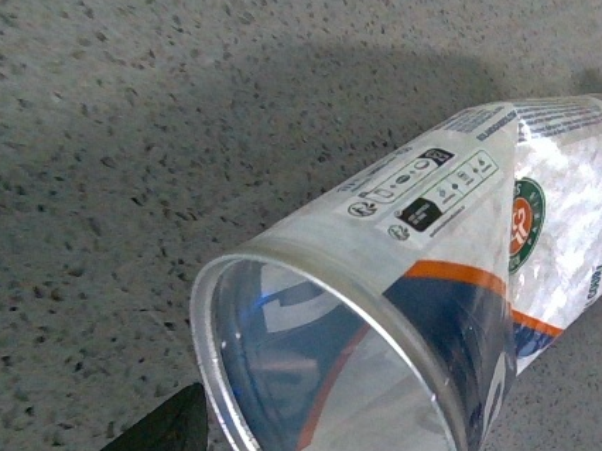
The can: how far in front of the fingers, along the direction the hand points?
I'd say 2.6 centimetres.
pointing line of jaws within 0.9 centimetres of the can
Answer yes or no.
no
